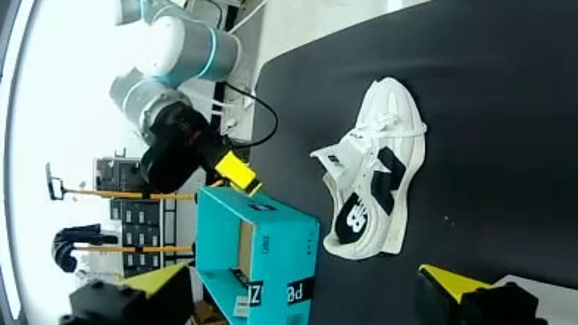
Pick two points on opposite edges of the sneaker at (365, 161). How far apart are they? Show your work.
True size ≈ 27.7 cm
Opposite edges: (342, 255), (387, 79)
Apparent size = √((387 - 342)² + (255 - 79)²) = 182 px
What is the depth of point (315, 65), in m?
0.705
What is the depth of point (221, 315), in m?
3.064
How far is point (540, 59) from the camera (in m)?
0.291
